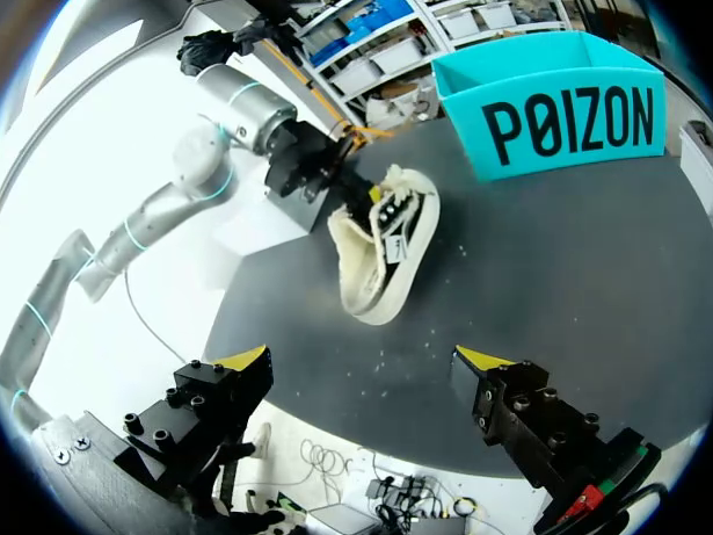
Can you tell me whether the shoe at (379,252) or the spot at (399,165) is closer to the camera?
shoe at (379,252)
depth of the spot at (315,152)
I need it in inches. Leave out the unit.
11
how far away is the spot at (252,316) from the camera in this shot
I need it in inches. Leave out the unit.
22
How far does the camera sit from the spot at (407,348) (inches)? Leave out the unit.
11
